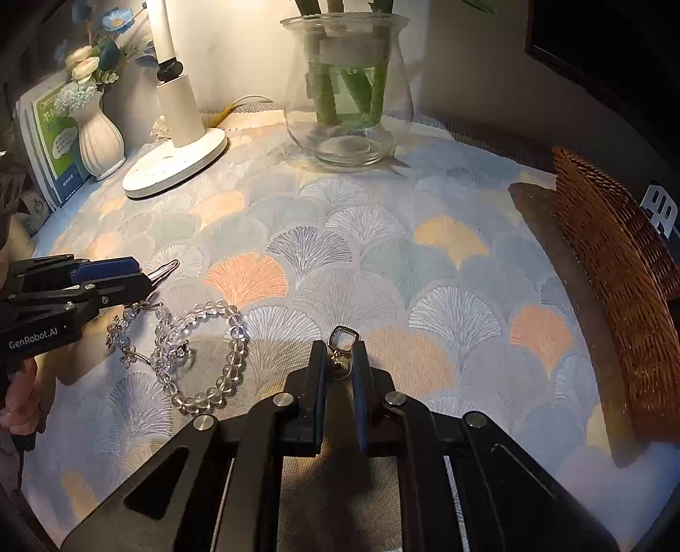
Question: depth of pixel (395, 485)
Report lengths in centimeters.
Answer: 8.8 centimeters.

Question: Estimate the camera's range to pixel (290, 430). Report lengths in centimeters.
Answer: 7.1 centimeters.

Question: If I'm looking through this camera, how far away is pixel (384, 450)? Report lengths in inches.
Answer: 2.7 inches.

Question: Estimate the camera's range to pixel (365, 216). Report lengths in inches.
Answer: 7.6 inches.

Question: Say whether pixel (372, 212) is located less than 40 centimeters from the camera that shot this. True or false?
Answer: True.

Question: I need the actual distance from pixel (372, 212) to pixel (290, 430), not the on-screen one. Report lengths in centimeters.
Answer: 16.6 centimeters.

